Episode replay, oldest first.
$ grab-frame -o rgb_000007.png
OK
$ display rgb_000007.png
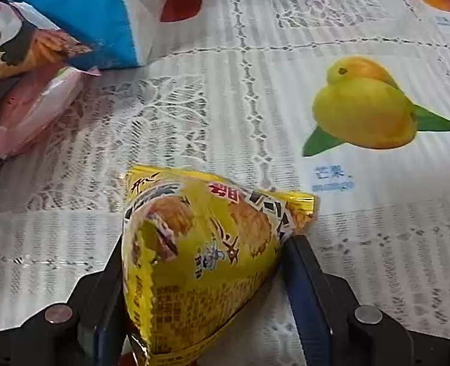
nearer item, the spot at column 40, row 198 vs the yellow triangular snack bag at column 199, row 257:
yellow triangular snack bag at column 199, row 257
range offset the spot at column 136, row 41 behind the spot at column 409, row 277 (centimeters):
5.7
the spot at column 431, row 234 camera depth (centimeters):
12.7
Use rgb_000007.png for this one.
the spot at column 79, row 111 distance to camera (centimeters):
17.2
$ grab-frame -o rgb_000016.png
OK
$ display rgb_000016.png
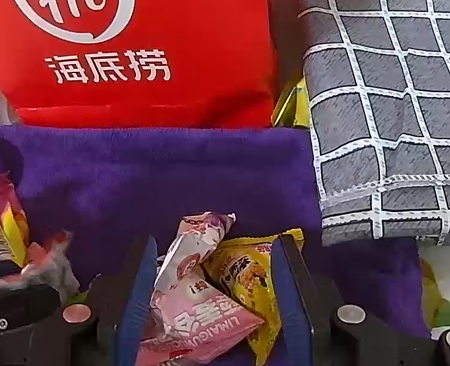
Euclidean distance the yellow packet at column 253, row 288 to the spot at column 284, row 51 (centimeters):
19.1
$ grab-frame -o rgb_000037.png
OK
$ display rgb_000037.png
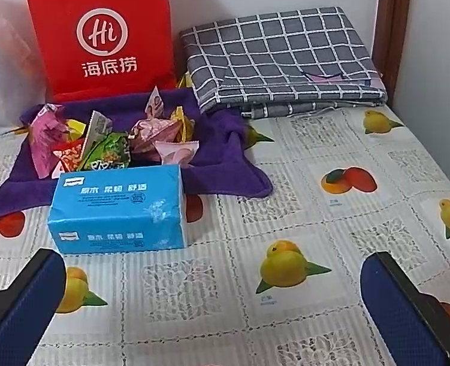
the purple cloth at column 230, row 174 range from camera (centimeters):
47.5
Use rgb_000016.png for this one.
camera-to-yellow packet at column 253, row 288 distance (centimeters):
16.9
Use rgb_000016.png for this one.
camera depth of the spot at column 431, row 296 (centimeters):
20.6
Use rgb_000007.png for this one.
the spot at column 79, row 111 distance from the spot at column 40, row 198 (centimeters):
5.2
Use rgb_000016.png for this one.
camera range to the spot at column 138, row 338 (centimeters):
8.3
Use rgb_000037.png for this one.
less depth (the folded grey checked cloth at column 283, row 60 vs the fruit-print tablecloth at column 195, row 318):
fruit-print tablecloth
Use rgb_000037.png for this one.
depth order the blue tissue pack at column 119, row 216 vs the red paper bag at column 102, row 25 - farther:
red paper bag
